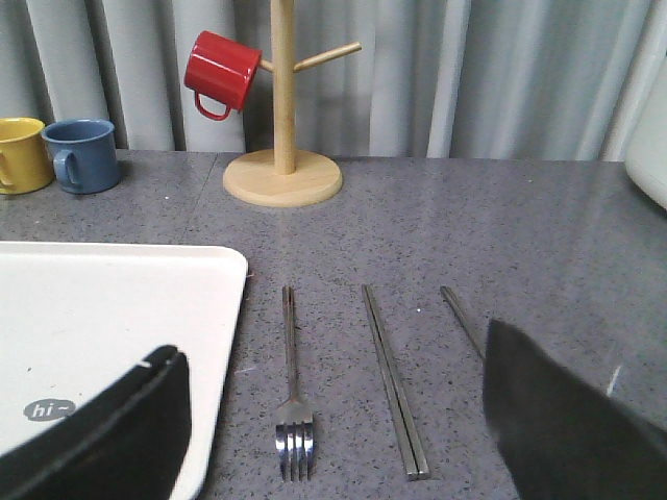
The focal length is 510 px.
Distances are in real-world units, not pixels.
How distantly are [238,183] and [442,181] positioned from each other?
26.0cm

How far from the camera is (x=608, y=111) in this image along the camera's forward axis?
0.70 metres

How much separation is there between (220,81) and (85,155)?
0.562 feet

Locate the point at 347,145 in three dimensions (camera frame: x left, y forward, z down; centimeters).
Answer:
(-2.5, 73.4, -13.3)

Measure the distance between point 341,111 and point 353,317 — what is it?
0.37 meters

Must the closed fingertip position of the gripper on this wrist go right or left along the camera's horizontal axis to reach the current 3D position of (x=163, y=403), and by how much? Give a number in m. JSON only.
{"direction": "left", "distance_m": 0.035}

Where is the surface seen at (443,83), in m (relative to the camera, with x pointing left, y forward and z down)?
(-0.147, 0.671, -0.201)

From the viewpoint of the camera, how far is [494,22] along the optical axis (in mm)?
648

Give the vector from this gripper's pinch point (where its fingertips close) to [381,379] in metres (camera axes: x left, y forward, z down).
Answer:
(-0.035, 0.261, 0.072)

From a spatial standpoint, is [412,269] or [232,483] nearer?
[232,483]

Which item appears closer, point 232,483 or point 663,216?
point 232,483

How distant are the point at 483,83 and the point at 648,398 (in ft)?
1.49

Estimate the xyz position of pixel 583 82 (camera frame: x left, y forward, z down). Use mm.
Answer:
(-333, 682, -204)

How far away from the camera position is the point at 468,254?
1.704 ft

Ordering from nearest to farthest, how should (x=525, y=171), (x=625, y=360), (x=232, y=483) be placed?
(x=232, y=483) < (x=625, y=360) < (x=525, y=171)

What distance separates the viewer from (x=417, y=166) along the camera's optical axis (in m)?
0.70

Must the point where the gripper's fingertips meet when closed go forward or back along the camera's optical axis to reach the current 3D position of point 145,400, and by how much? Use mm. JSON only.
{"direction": "back", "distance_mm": 26}

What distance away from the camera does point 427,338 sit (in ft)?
1.37

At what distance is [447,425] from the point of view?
346mm

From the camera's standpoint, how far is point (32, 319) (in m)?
0.41

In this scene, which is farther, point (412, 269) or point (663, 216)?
point (663, 216)

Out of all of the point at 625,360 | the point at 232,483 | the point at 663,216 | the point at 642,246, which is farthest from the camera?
the point at 663,216

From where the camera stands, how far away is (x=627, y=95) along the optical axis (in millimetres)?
687

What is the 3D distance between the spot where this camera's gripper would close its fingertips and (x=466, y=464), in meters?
0.25

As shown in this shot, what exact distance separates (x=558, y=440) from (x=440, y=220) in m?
0.50

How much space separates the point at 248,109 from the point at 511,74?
1.160ft

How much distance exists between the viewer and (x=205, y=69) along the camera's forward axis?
555 mm
